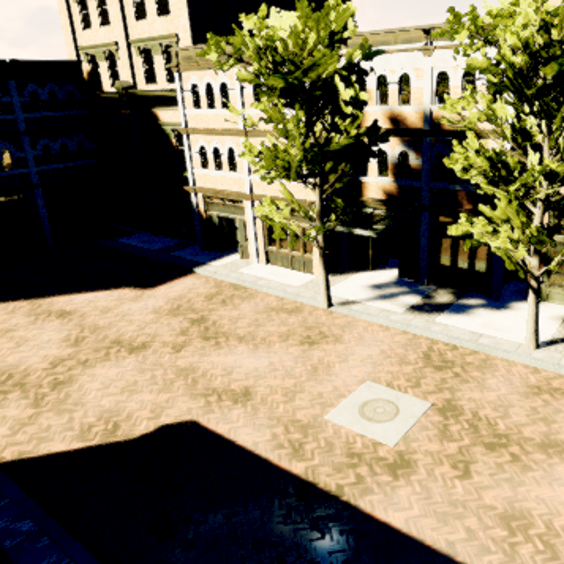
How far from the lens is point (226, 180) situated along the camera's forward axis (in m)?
24.2

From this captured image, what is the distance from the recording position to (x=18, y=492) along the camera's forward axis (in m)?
11.6

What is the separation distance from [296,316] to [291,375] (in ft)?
13.3

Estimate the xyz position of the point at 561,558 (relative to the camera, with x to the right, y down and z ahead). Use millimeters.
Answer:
(4981, 4894, 8510)

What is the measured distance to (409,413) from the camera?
12796 mm

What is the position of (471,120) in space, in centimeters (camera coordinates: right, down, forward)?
(509, -429, 1284)

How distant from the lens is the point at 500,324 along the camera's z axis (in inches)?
650

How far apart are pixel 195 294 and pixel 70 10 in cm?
1907

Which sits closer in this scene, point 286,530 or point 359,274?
point 286,530

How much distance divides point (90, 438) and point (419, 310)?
1124 cm

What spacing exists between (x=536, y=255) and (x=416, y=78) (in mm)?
8122

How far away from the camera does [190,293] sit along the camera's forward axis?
22012 millimetres

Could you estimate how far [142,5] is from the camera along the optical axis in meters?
25.5

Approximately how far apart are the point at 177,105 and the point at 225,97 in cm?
424

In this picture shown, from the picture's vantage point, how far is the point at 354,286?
818 inches

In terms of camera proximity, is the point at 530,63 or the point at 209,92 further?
the point at 209,92

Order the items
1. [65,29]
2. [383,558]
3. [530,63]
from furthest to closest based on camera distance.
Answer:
1. [65,29]
2. [530,63]
3. [383,558]

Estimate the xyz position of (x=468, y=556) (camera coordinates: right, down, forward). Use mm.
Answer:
(3381, 4919, 8811)

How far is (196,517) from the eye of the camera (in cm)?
1049

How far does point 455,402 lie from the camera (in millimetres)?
13031

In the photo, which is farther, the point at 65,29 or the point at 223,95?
the point at 65,29

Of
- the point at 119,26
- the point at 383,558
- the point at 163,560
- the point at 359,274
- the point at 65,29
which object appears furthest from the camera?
the point at 65,29

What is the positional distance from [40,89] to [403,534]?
2888cm
